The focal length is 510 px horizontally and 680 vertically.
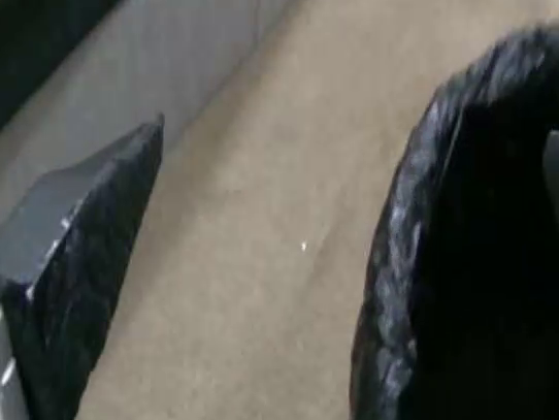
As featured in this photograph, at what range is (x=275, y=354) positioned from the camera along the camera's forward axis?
0.480m

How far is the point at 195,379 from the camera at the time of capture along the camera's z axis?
1.573ft

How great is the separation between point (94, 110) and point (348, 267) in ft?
0.874

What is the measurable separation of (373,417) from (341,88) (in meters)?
0.505

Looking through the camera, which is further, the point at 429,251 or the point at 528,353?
the point at 528,353

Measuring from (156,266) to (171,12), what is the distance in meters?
0.198

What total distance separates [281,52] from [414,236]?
0.528 m

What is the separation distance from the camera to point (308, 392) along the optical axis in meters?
0.459

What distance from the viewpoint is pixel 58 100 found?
1.383 ft

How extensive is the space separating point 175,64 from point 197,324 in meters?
0.206

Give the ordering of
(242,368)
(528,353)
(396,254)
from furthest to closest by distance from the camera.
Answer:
(242,368)
(528,353)
(396,254)

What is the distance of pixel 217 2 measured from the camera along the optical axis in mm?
560

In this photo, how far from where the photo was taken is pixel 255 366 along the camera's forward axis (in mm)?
477

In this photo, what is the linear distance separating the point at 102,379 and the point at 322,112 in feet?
1.070

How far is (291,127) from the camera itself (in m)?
0.614

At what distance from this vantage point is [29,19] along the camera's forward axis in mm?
358

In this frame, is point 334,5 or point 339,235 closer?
point 339,235

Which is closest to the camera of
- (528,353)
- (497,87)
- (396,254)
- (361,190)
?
(396,254)

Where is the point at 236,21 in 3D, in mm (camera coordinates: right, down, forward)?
(-51, -173, 606)

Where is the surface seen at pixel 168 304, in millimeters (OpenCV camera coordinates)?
(-109, 70, 521)

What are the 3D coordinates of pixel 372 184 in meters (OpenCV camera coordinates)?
(0.105, -0.022, 0.557)

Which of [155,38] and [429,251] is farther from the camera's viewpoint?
[155,38]

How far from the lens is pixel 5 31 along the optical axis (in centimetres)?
34.4
